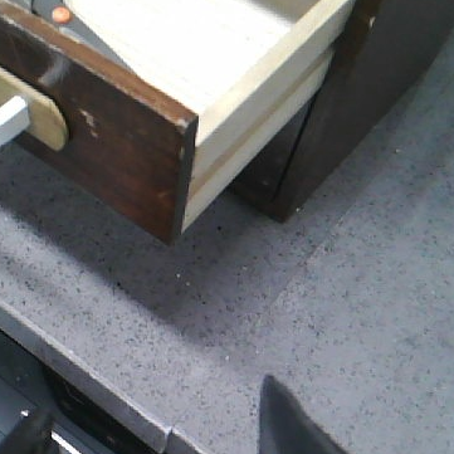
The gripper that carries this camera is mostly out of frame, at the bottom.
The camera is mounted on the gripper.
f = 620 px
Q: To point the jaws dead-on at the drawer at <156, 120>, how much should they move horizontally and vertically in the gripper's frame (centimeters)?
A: left 0.2 centimeters / up 4.5 centimeters
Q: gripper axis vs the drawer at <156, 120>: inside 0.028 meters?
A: no
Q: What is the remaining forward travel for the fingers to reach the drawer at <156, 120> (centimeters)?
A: approximately 14.3 centimeters
